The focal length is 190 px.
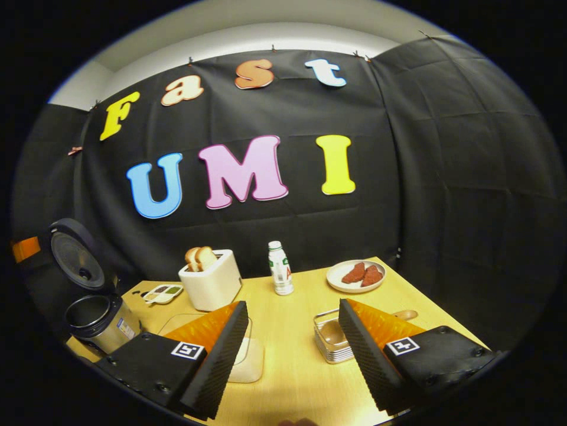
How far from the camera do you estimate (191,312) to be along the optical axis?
49.8 cm

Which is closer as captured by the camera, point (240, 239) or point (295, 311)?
point (295, 311)

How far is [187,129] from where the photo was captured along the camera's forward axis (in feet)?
2.47

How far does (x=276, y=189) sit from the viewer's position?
2.757ft

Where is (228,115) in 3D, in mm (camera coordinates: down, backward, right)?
(-536, -777, -267)

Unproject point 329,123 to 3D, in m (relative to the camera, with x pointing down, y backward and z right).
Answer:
(-0.506, -0.834, 0.224)

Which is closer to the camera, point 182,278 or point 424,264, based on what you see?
point 182,278

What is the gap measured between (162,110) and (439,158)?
1421 millimetres

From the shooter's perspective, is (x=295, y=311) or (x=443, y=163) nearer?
(x=295, y=311)

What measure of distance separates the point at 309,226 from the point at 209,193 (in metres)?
0.49

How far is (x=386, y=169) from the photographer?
0.88 metres

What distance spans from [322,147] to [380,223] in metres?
0.53

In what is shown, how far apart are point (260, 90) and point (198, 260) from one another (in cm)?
92.6

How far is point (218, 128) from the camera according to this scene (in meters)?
0.78

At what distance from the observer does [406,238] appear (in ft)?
2.87

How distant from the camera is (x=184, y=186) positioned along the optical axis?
783mm

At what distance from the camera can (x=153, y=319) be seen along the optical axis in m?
0.43

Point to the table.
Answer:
(289, 384)
